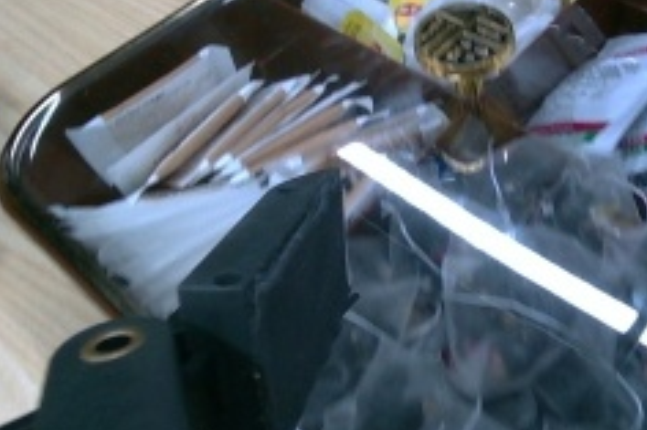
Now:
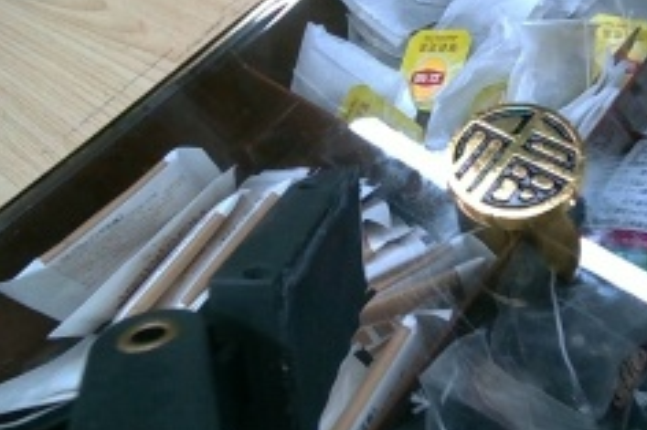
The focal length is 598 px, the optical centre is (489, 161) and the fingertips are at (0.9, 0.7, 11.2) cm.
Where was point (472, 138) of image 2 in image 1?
[435, 22]
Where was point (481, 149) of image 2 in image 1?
[440, 29]
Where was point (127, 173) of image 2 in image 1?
[171, 59]
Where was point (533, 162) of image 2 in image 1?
[476, 39]
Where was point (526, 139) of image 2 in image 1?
[473, 24]
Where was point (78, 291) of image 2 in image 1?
[118, 154]
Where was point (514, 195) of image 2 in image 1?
[460, 57]
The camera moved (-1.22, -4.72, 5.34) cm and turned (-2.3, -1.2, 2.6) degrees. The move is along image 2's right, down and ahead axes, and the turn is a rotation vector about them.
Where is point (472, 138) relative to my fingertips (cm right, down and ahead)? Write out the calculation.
Match in image 1: (435, 22)
Lens distortion: small
With the camera's turn undone = (435, 22) rotated by (2.3, 1.2, -2.6) degrees = (440, -1)
Disparity in y = -1 - 138 = -139 px
Pixels from centre = -1 - 161 = -162 px
Depth = (focal length * move down - pixels from centre * move ahead) / disparity = (598 * (-4.72) - (-162) * 5.34) / (-139) = (-2822.56 - (-865.08)) / (-139) = -1957.48 / (-139) = 14.1 cm
Right of the camera = (x - centre x) * depth / focal length = (472 - 489) * 14.1 / 598 = -0.4 cm
Down from the camera = (y - centre y) * depth / focal length = (138 - 161) * 14.1 / 598 = -0.5 cm
From the fingertips = (right, down, depth) - fingertips = (-0.4, -0.5, 14.1) - (0.9, 0.7, 11.2) = (-1.3, -1.2, 2.9) cm
If I closed now, would that point be between the fingertips? no
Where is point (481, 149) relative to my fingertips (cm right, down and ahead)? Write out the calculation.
Match in image 1: (440, 29)
Lens distortion: small
With the camera's turn undone = (440, 29) rotated by (2.3, 1.2, -2.6) degrees = (446, 6)
Disparity in y = 6 - 149 = -143 px
Pixels from centre = 6 - 161 = -155 px
Depth = (focal length * move down - pixels from centre * move ahead) / disparity = (598 * (-4.72) - (-155) * 5.34) / (-143) = (-2822.56 - (-827.7)) / (-143) = -1994.86 / (-143) = 14.0 cm
Right of the camera = (x - centre x) * depth / focal length = (481 - 489) * 14.0 / 598 = -0.2 cm
Down from the camera = (y - centre y) * depth / focal length = (149 - 161) * 14.0 / 598 = -0.3 cm
From the fingertips = (right, down, depth) - fingertips = (-0.2, -0.3, 14.0) - (0.9, 0.7, 11.2) = (-1.1, -1.0, 2.8) cm
If I closed now, would that point be between the fingertips? no
